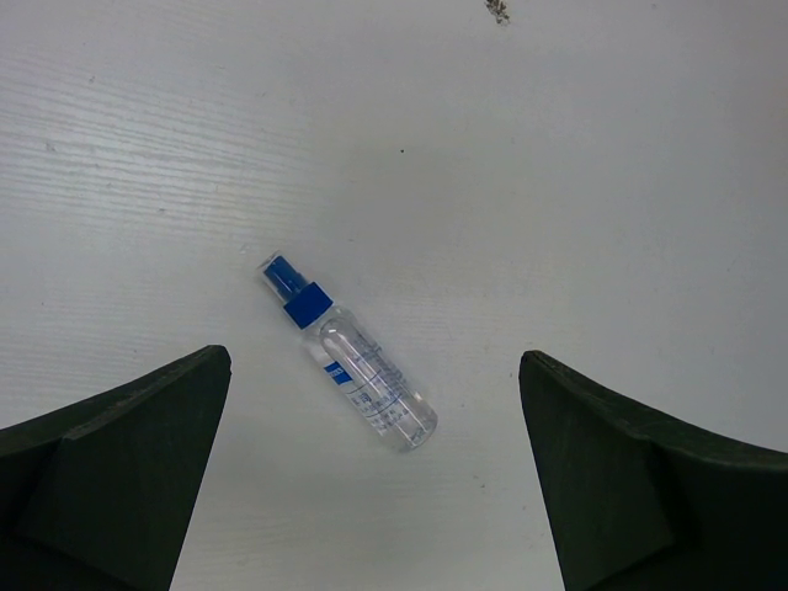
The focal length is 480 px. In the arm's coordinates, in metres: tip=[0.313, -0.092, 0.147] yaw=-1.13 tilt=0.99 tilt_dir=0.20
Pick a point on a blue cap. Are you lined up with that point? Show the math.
Blue cap: at (308, 304)
Going straight down, the gripper lands at: (304, 347)
Offset right in the image ≈ 0.000 m
Offset up in the image ≈ 0.023 m
Image right, in the arm's axes = (cos(yaw), sin(yaw)) = (cos(-1.13), sin(-1.13)) = (0.427, -0.904)
Image up, in the arm's axes = (-sin(yaw), cos(yaw)) = (0.904, 0.427)
Move = offset right * image right + offset up * image up = 0.000 * (0.427, -0.904) + 0.023 * (0.904, 0.427) = (0.021, 0.010) m
Target = tip + move = (0.313, -0.092) + (0.021, 0.010) = (0.334, -0.082) m
Length of the move = sqrt(0.021^2 + 0.010^2) = 0.023 m
Lined up (within 0.02 m)? 0.023 >= 0.02, so no
